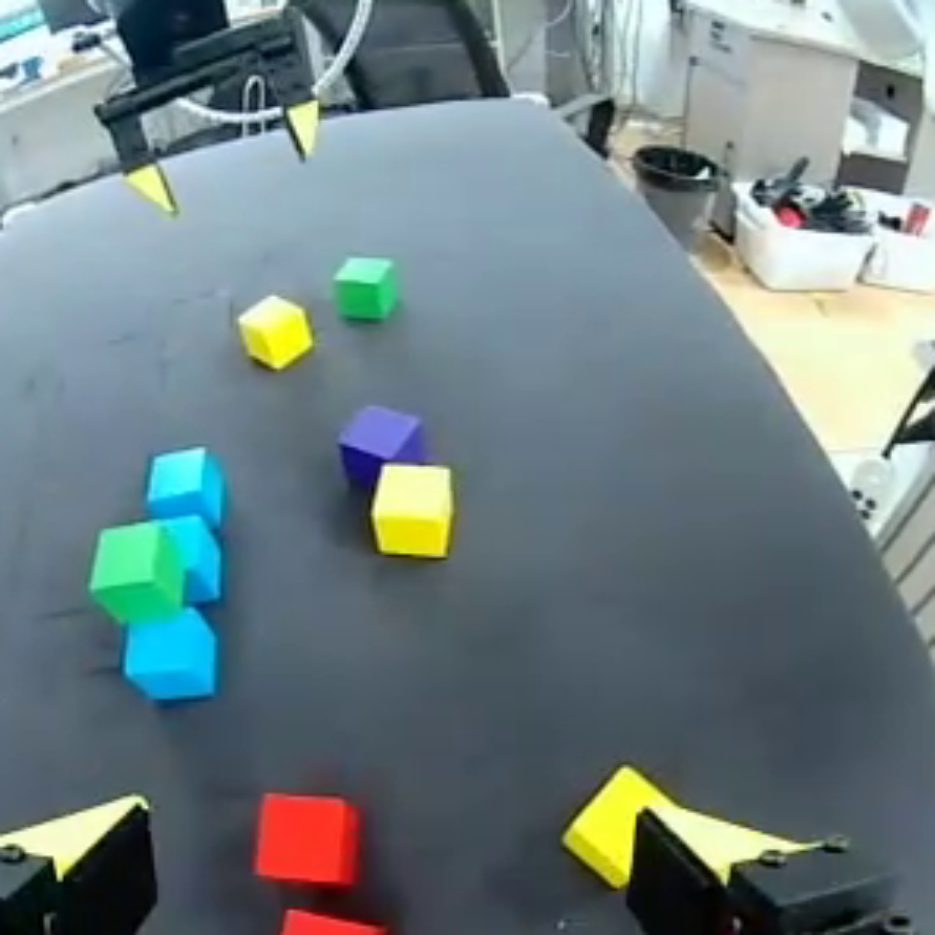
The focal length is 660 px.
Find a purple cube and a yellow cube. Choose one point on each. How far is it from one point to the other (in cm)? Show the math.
Purple cube: at (382, 436), depth ≈ 31.3 cm
Yellow cube: at (410, 498), depth ≈ 29.0 cm
Gap across the image ≈ 3.5 cm
Depth gap = 31.3 - 29.0 = 2.3 cm
Distance = sqrt(gap across the image^2 + depth gap^2) = sqrt(3.5^2 + 2.3^2) = 4.2 cm
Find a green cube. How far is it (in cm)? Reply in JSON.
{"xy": [140, 571], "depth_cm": 25.0}
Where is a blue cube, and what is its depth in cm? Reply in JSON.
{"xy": [174, 656], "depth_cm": 26.3}
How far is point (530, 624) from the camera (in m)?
0.284
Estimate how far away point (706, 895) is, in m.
0.079
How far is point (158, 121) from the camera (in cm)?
236.8
